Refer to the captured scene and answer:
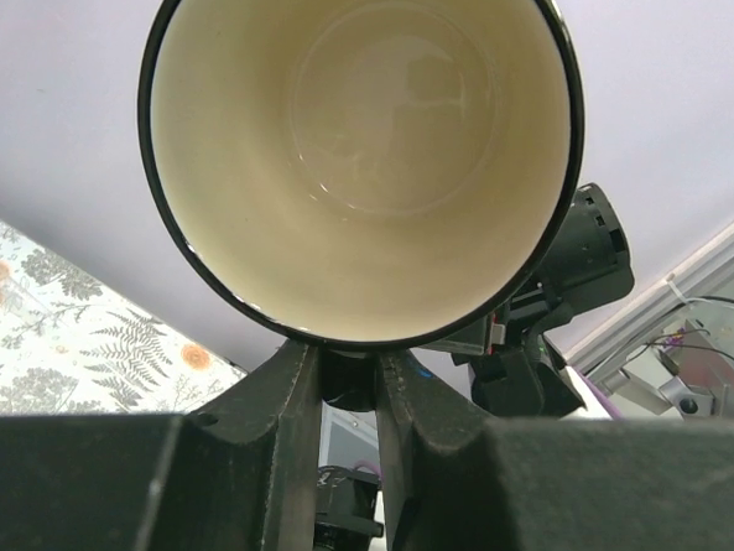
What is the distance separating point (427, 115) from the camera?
0.452 feet

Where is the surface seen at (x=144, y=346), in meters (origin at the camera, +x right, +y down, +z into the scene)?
(-0.266, 0.084, 0.571)

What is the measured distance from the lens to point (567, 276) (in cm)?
28.8

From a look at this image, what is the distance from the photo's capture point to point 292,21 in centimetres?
12.3

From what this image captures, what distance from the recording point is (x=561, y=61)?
3.86 inches

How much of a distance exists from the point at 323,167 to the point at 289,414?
8.8cm

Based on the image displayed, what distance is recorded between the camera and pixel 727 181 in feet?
1.898

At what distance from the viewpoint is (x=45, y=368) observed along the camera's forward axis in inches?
18.31

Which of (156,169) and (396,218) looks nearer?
(156,169)

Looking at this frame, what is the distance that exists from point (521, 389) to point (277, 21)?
260mm

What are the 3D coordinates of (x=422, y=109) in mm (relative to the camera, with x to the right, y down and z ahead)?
(16, -47, 138)

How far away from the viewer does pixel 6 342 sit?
45.8 centimetres

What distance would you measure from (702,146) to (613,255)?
1.298 feet

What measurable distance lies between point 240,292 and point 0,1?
0.580 metres

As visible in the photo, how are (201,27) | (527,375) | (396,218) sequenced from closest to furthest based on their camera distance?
(201,27) < (396,218) < (527,375)

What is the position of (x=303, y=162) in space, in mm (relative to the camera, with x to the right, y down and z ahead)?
(-19, -34, 146)

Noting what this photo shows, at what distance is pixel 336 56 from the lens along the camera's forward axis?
5.29 inches

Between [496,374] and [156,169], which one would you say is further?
[496,374]

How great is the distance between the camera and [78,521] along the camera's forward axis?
1.14 inches

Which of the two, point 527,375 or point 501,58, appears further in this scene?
point 527,375

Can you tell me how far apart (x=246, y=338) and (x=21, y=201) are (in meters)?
0.331

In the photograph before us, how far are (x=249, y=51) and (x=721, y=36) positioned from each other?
58.4 cm

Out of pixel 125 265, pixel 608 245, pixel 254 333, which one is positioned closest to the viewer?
pixel 608 245
